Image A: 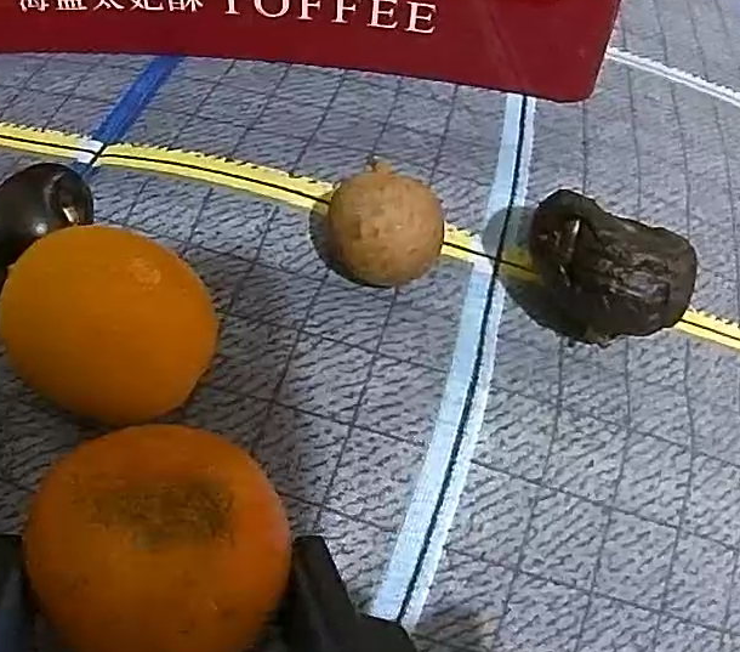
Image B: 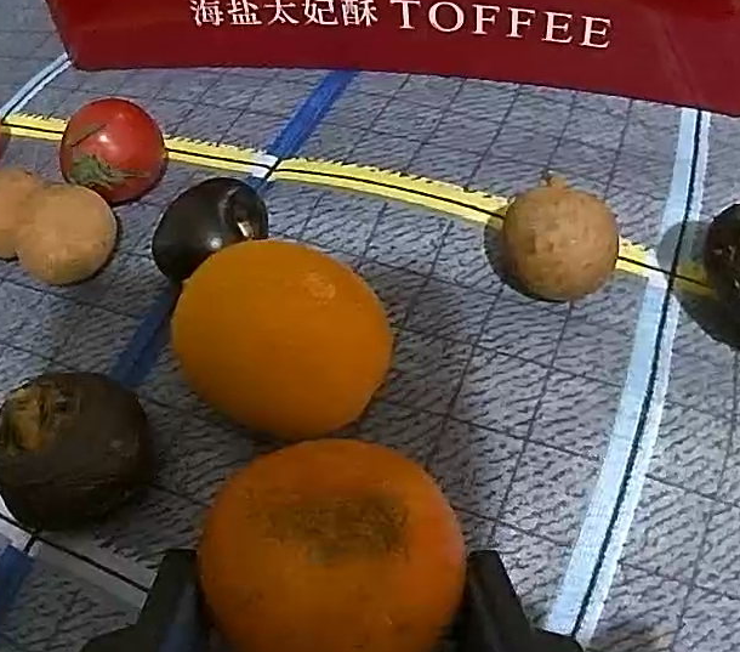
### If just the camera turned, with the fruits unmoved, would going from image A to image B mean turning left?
Yes.

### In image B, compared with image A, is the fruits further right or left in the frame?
Right.

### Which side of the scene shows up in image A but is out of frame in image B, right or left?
Right.

